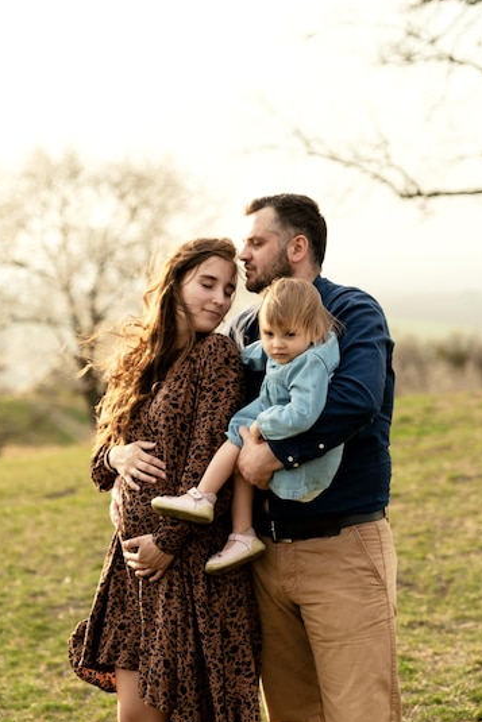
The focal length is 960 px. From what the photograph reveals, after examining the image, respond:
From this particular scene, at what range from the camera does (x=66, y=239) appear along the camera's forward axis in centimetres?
2290

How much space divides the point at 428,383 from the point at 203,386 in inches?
717

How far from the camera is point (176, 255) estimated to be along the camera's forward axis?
3270mm

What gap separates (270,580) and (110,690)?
764 millimetres

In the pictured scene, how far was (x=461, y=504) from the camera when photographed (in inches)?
381

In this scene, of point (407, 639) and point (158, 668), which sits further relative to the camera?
point (407, 639)

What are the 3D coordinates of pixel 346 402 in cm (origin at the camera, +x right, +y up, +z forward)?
(31, -12, 284)

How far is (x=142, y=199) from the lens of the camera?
75.7 ft

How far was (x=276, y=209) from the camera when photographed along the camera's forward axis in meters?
3.29

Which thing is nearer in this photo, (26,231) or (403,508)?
(403,508)

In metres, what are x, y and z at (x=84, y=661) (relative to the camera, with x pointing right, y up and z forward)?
(-0.53, -1.03, 3.24)

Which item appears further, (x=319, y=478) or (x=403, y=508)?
(x=403, y=508)

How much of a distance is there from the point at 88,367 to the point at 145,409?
0.40m

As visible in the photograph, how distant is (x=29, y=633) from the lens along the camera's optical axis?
6.68 metres

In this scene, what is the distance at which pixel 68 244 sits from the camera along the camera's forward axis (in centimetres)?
2286

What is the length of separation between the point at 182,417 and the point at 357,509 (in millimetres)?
638

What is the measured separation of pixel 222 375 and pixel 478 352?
18.6 m

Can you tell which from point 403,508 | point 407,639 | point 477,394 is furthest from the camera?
point 477,394

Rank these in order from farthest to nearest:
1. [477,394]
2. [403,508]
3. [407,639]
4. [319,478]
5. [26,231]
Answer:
1. [26,231]
2. [477,394]
3. [403,508]
4. [407,639]
5. [319,478]

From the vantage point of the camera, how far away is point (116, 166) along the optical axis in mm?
23326

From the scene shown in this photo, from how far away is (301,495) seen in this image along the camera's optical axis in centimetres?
296

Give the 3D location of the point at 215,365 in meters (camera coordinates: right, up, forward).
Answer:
(-0.08, -0.01, 3.11)

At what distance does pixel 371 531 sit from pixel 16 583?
5526 mm
